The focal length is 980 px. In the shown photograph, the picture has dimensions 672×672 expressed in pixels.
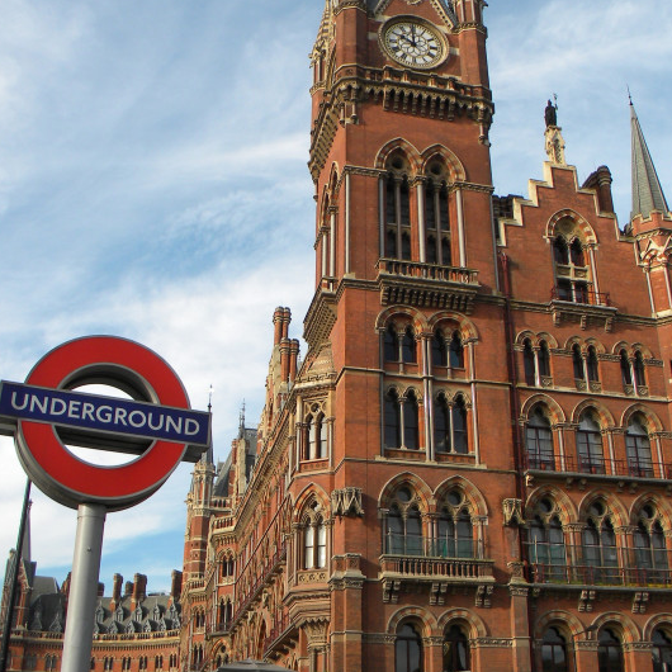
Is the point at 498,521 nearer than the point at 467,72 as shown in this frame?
Yes

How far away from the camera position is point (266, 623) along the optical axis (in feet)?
195

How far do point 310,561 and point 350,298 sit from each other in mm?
12391

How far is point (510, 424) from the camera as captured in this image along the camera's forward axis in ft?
153

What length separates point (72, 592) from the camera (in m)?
18.3

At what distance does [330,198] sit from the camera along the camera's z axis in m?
53.1

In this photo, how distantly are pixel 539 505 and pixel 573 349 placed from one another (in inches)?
331

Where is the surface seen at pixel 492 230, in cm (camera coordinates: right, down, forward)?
(810, -547, 5059)

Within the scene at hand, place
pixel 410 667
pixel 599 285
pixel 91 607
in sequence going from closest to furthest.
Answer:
pixel 91 607
pixel 410 667
pixel 599 285

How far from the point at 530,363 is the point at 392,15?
21174 mm

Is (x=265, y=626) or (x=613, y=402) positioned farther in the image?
(x=265, y=626)

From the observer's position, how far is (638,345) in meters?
50.1

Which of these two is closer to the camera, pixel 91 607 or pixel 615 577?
pixel 91 607

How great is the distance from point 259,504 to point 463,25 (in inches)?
1421

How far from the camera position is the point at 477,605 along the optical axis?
42609 mm

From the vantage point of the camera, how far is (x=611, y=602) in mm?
44420

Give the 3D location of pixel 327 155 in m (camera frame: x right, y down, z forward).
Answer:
(-0.46, -10.22, 55.44)

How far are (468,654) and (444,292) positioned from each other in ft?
55.0

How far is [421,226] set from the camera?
1959 inches

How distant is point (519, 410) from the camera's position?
4718 cm

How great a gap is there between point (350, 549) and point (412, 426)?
6844 millimetres

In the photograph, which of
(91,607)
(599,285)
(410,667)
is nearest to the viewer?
(91,607)

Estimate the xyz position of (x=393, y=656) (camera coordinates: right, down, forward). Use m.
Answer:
(2.41, 13.37, 40.97)
